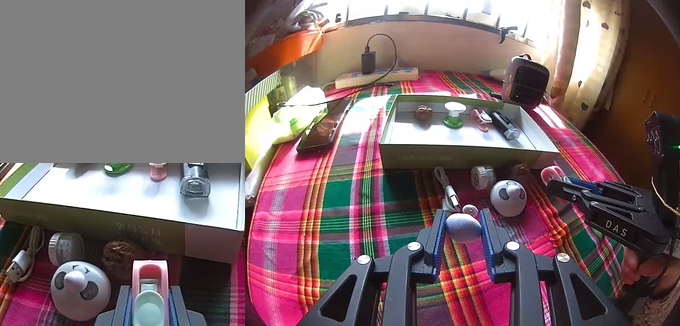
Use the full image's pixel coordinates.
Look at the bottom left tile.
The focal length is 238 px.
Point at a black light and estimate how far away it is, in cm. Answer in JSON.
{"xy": [194, 172], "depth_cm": 20.8}
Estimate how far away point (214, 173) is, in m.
0.24
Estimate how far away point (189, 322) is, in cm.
9.0
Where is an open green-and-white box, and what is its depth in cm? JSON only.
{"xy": [111, 227], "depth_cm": 17.5}
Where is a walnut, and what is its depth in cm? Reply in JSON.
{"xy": [122, 254], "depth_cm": 15.2}
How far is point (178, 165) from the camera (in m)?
0.26
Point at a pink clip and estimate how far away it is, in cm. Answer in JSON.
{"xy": [150, 283], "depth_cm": 11.9}
